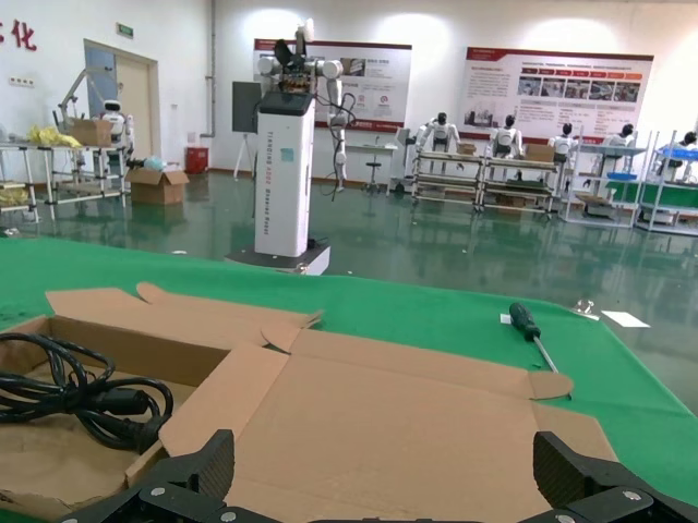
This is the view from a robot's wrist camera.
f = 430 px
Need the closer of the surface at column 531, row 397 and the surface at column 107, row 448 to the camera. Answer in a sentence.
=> Checking the surface at column 531, row 397 against the surface at column 107, row 448, the one with less depth is the surface at column 107, row 448.
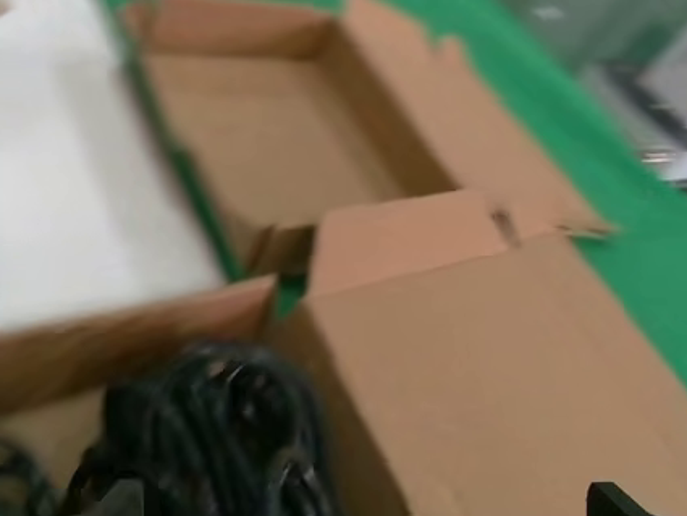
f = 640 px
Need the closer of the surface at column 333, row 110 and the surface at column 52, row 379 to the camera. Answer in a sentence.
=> Checking the surface at column 333, row 110 against the surface at column 52, row 379, the one with less depth is the surface at column 52, row 379.
